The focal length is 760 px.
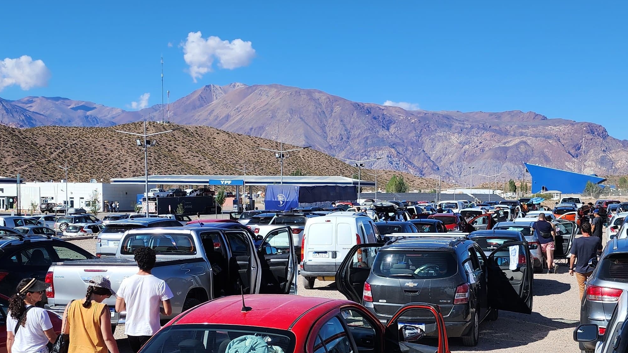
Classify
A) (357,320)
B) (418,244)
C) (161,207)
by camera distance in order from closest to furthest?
(357,320) < (418,244) < (161,207)

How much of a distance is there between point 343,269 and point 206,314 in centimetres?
585

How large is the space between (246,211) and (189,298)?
64152mm

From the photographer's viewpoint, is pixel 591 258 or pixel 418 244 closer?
pixel 418 244

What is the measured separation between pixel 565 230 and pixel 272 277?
1663 cm

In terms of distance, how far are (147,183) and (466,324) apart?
48.1 meters

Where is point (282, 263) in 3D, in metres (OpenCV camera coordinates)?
(-0.69, 1.93, 16.75)

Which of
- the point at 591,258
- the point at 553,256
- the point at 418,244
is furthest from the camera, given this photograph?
the point at 553,256

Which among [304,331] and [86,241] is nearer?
[304,331]

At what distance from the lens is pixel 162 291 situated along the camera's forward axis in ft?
25.6

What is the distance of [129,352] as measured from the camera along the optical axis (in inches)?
410

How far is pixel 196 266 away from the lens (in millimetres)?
11682

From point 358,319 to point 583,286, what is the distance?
337 inches

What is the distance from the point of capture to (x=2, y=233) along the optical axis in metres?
23.8

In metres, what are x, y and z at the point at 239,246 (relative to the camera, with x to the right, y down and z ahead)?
(-1.48, 1.42, 15.26)

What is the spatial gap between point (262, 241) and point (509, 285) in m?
5.60

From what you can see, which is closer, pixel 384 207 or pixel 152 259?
pixel 152 259

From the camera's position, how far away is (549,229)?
70.5 feet

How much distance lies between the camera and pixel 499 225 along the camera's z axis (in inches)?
918

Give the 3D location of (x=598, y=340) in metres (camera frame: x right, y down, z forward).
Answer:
(2.24, 1.29, 5.76)

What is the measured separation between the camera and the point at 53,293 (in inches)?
435

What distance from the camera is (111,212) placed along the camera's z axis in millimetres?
78636

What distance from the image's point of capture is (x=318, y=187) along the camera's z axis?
72583 mm
